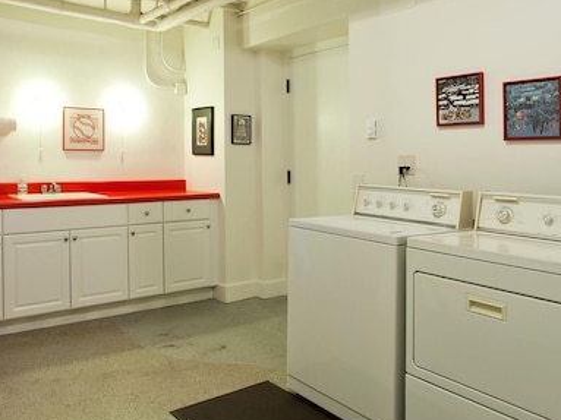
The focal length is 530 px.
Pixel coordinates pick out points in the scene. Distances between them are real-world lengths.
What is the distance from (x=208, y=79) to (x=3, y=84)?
65.4 inches

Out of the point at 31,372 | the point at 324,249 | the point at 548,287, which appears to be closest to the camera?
the point at 548,287

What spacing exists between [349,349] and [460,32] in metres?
1.70

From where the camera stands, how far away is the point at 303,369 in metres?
2.71

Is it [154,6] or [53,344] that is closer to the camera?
[53,344]

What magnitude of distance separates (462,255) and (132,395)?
1839 mm

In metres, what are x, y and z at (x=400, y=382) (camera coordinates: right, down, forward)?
(0.50, 0.72, 2.23)

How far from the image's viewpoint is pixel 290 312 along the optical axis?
109 inches

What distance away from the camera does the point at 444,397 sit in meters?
2.03

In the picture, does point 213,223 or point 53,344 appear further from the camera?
point 213,223

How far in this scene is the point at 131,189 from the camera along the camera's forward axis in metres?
4.74

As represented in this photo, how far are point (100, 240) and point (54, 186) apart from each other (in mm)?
722

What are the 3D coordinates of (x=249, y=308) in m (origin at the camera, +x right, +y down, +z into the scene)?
(-0.26, 0.83, 4.45)

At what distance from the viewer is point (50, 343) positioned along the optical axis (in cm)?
354

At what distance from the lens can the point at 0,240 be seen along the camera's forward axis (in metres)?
3.55

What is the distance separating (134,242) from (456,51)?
8.88 feet

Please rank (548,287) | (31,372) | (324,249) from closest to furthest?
(548,287) < (324,249) < (31,372)

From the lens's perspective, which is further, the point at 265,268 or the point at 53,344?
the point at 265,268

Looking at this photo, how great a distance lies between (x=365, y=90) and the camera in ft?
10.8

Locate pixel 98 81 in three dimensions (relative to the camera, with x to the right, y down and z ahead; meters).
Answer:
(-1.58, -1.12, 4.56)

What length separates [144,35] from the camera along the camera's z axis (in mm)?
4781

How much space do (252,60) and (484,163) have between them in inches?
101

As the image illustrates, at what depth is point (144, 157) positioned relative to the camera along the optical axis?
191 inches
